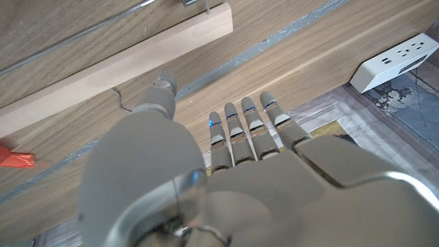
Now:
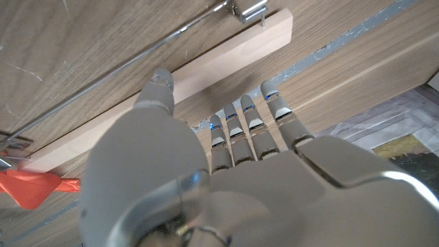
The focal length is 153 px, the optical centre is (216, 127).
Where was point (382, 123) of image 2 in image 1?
[318, 112]
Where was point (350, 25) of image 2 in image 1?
[282, 24]
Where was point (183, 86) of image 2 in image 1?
[142, 60]
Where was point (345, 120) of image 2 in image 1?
[293, 109]
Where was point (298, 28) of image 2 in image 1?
[241, 21]
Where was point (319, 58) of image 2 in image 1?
[263, 50]
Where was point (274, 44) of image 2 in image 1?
[219, 31]
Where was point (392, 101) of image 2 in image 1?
[327, 95]
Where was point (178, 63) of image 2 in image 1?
[138, 38]
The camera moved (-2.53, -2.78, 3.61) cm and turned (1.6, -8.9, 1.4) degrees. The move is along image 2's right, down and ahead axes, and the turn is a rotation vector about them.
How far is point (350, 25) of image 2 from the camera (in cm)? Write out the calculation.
Match in image 1: (282, 24)
Lens distortion: small, but non-square pixels can throw off triangulation
Depth ~ 17.5 cm
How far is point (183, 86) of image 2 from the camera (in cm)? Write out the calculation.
Match in image 1: (142, 60)
Lens distortion: small, but non-square pixels can throw off triangulation
Depth ~ 15.7 cm
